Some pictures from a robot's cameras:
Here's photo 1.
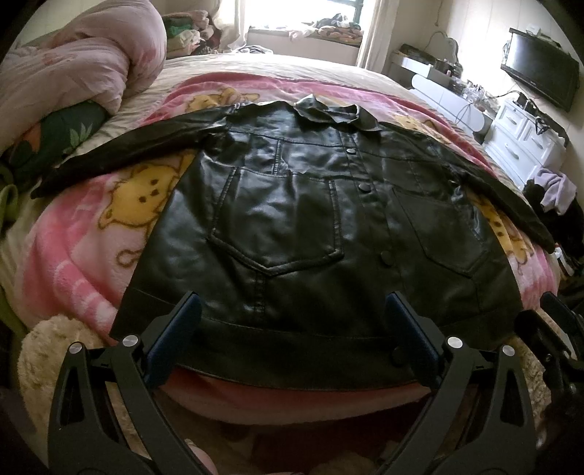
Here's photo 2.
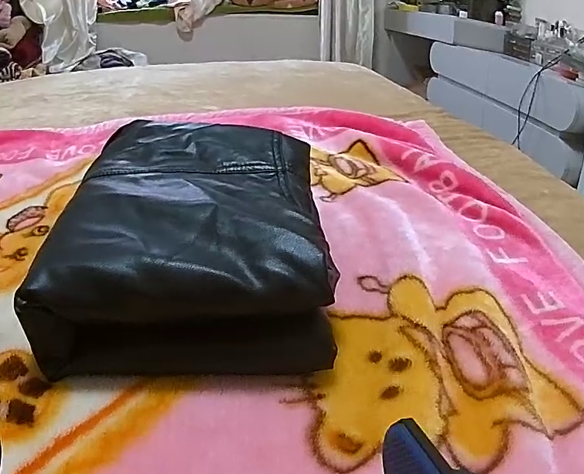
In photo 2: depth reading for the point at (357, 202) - 0.547 m
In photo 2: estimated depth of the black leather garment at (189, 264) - 0.275 m
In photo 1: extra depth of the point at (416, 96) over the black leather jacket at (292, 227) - 0.779 m
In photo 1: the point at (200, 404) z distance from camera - 0.129 m
